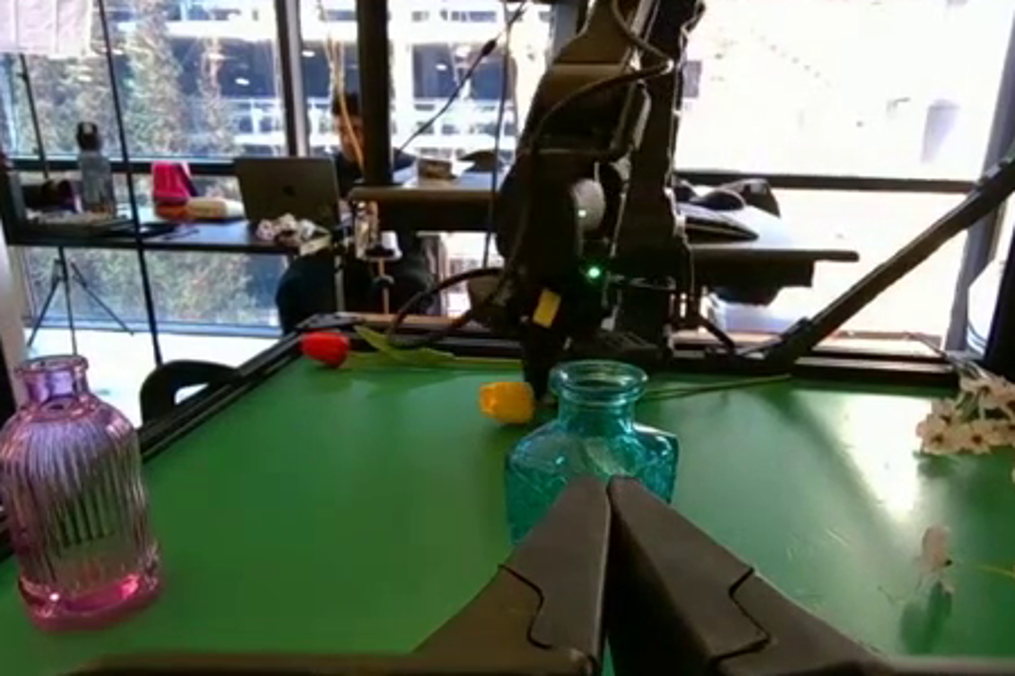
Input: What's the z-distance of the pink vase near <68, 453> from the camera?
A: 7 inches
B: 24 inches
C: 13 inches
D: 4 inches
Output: C
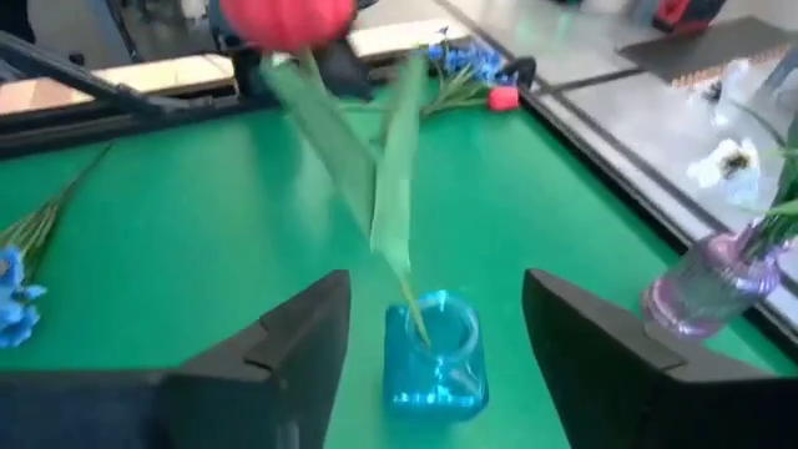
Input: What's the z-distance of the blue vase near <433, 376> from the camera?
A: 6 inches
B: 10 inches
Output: B
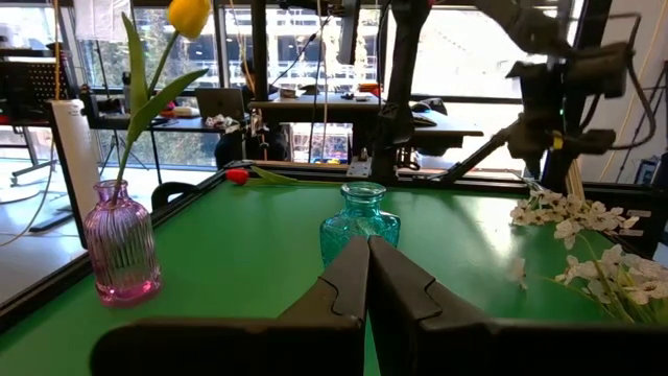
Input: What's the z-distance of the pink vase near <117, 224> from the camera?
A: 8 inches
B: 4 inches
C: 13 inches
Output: C
